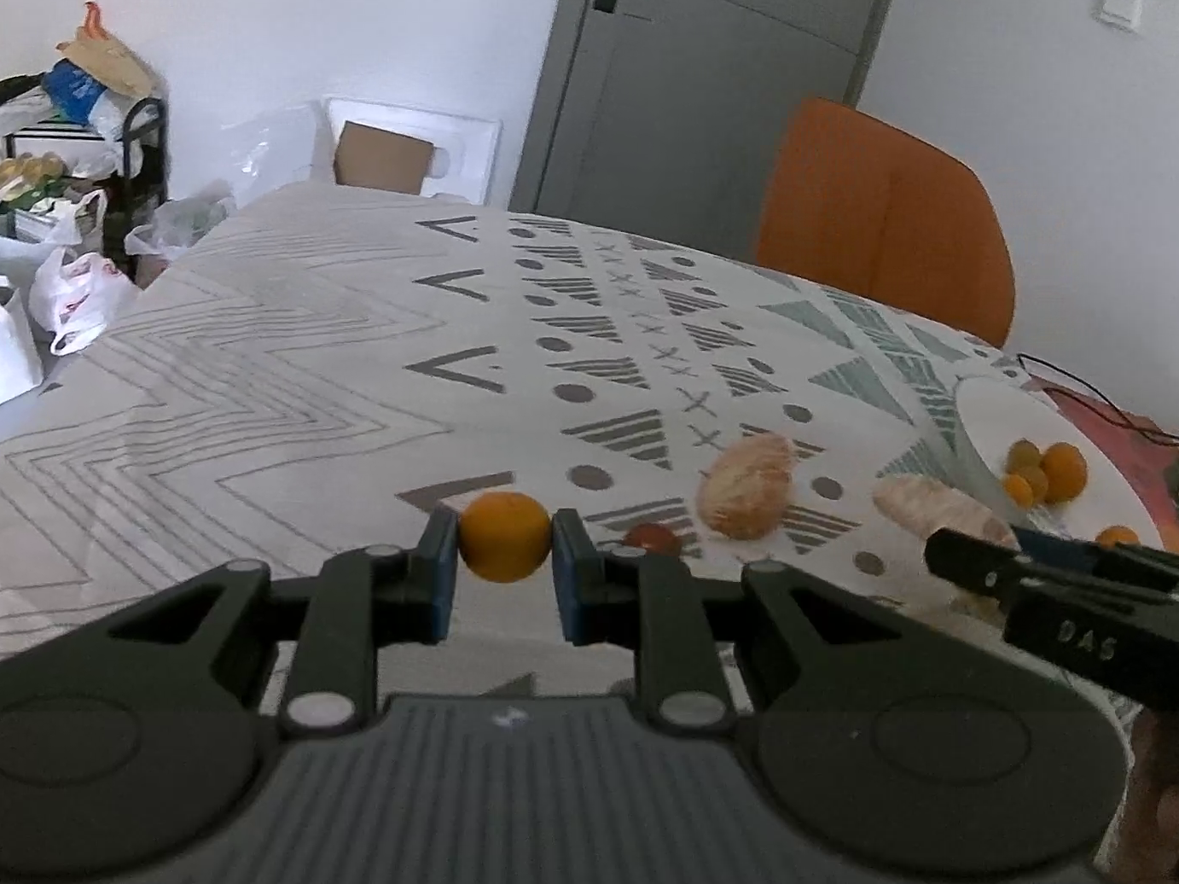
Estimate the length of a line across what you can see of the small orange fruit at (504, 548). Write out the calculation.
Physical span ≈ 2.0 cm
Edge pixels: (504, 491), (504, 582)
Span in the image = 582 − 491 = 91 px
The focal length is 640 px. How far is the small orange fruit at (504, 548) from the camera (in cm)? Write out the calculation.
Distance = focal length × physical span / span in the image = 640 × 2.0 / 91 = 14.1 cm
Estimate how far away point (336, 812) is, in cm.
4.4
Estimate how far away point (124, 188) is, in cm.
140.6
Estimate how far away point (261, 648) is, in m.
0.08
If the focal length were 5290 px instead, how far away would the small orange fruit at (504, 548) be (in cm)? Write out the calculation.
Distance = focal length × physical span / span in the image = 5290 × 2.0 / 91 = 116.3 cm
